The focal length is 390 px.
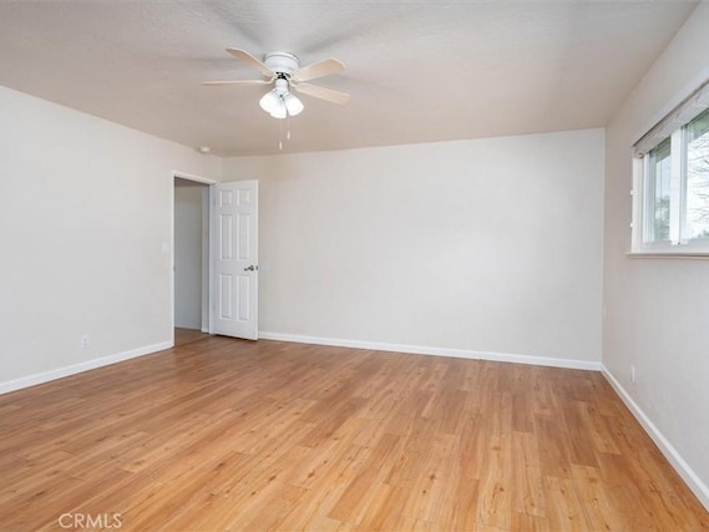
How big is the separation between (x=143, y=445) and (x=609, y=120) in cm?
462

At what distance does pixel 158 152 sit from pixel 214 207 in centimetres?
107

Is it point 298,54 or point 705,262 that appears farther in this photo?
point 298,54

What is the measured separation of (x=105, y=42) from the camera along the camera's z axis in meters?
2.46

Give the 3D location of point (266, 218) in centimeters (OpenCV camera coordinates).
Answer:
(-121, -65, 543)

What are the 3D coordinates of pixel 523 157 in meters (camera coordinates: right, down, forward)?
(1.83, -1.17, 4.21)

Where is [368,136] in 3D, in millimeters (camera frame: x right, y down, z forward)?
(155, -1435, 4361)

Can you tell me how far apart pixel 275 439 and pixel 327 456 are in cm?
40

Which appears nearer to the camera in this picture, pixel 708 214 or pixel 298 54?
pixel 708 214

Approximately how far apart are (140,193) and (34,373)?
2.01 m

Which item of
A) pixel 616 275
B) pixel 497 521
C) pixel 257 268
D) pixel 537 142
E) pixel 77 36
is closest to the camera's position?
pixel 497 521

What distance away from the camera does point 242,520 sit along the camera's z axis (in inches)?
68.6

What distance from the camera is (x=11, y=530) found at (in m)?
1.69

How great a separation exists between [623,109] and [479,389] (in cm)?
267

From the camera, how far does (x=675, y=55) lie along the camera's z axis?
2.24 metres

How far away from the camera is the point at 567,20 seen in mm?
2128

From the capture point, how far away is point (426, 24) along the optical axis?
7.20 ft

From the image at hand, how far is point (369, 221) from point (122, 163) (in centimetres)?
276

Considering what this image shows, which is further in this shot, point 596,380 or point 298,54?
point 596,380

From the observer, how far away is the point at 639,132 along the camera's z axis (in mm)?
2788

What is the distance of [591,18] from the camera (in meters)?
2.10

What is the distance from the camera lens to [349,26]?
2.24m

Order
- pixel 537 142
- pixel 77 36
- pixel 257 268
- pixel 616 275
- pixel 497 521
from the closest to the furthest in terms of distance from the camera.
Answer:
1. pixel 497 521
2. pixel 77 36
3. pixel 616 275
4. pixel 537 142
5. pixel 257 268
